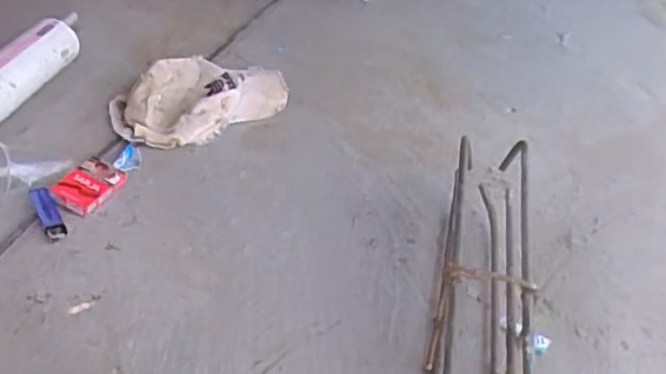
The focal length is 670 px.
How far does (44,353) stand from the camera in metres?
0.705

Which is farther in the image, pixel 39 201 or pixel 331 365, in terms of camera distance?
pixel 39 201

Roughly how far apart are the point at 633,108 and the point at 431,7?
506 millimetres

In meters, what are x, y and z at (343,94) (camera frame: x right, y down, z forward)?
(0.018, -0.167, 1.214)

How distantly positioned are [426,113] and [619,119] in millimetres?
357

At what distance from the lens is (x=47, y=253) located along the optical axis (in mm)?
815

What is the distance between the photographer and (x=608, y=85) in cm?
134.9

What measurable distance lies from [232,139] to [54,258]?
13.82 inches

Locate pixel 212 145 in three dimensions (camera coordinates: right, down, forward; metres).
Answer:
(-0.186, -0.064, 1.035)

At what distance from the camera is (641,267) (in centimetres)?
90.1

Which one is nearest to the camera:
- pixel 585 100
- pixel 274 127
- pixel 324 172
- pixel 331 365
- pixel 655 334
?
pixel 331 365

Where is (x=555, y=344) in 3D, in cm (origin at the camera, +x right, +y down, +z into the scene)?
(25.7, 18.1, 77.3)

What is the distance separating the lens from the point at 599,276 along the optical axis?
0.882 metres

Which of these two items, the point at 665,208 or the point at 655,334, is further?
the point at 665,208

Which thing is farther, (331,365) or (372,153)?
(372,153)

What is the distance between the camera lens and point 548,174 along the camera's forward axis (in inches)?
40.71

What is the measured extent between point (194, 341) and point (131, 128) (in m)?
0.436

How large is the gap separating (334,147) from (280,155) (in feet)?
0.282

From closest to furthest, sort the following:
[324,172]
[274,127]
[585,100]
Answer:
1. [324,172]
2. [274,127]
3. [585,100]

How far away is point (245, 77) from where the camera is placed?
1.184 metres

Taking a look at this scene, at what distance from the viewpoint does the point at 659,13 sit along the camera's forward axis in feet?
5.538

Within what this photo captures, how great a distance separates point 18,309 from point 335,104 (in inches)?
25.03

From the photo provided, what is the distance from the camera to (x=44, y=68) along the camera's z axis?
110.8 cm
